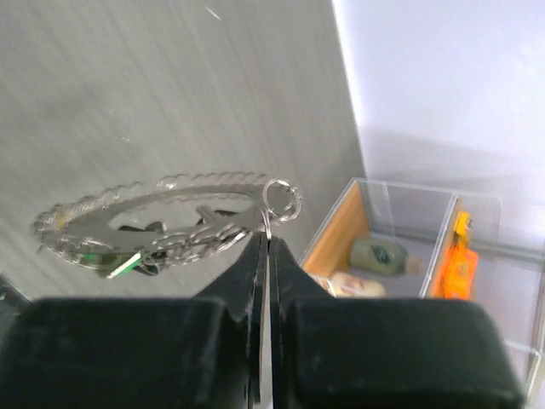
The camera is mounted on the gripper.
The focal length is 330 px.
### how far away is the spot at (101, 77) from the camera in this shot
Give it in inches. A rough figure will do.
14 in

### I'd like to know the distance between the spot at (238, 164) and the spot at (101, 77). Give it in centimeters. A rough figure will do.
22 cm

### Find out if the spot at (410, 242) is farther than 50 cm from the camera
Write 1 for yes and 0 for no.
1

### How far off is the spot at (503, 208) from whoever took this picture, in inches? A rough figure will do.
31 in

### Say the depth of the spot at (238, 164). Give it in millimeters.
517 mm

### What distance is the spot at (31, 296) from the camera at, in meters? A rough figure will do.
0.32 m

